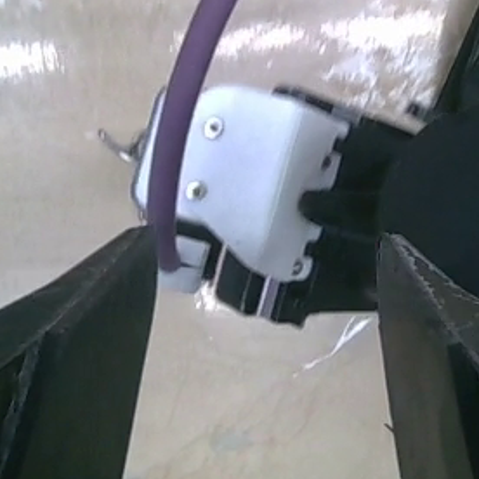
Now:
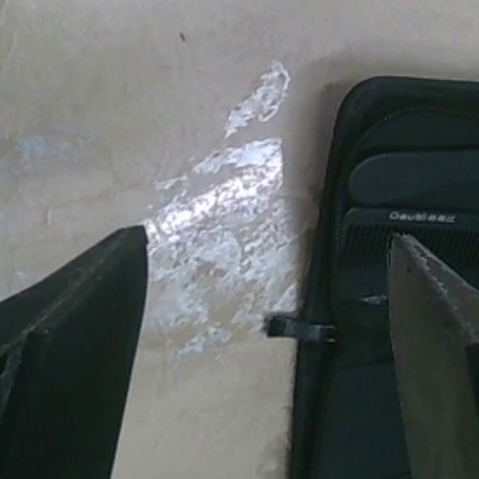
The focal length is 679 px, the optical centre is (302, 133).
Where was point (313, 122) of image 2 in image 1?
out of view
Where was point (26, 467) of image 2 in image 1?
on the gripper
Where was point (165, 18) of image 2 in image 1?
out of view
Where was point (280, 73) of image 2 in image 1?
out of view
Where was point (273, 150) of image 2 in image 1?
out of view
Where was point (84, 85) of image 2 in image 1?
out of view
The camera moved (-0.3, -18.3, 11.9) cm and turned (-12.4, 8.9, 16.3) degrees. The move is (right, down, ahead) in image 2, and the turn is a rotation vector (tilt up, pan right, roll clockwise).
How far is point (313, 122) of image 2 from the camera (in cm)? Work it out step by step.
In image 1: out of view, so can't triangulate
Depth ≈ 26.1 cm
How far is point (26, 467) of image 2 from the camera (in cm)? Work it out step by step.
In image 1: it moves with the camera, so can't triangulate
Depth ≈ 8.3 cm
